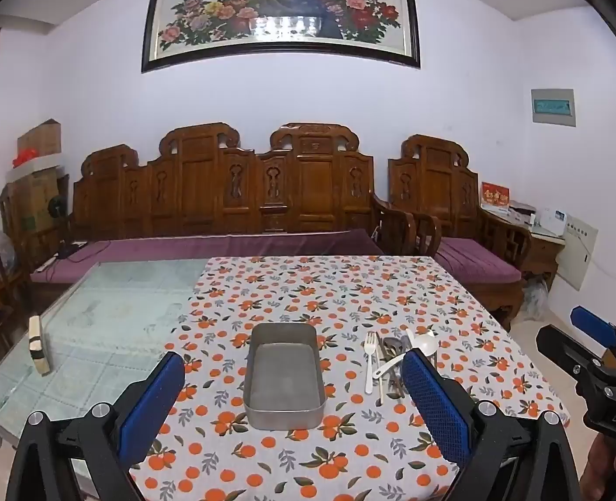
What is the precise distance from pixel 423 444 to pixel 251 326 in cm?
43.0

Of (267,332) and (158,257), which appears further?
(158,257)

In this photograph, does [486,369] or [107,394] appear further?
[486,369]

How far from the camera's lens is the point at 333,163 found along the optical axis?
5.056ft

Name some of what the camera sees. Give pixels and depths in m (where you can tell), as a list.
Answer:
- matching armchair (468, 251): 1.348 m
- empty rectangular metal tray (283, 412): 0.319 m
- orange-patterned tablecloth (337, 299): 0.699 m
- small striped block (39, 345)
- white plastic fork (370, 356): 0.495 m

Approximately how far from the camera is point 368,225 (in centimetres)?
159.1

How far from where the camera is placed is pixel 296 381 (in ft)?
1.415

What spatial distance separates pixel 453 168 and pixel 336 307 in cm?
147.6

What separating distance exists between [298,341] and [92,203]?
1.834 meters

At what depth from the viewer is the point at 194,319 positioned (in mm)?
587

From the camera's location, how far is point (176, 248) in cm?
130.5

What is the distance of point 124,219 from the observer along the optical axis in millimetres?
1474

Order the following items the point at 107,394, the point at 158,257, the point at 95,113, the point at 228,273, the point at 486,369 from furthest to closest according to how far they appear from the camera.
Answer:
the point at 95,113 > the point at 158,257 > the point at 228,273 > the point at 486,369 > the point at 107,394

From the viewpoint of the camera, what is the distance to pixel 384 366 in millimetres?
449

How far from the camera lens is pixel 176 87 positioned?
133.7 centimetres

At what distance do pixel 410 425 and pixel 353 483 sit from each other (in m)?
0.138

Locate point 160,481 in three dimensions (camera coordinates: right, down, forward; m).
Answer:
(-0.200, 0.311, 0.221)

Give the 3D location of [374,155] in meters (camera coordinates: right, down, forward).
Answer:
(0.419, -0.598, 1.582)
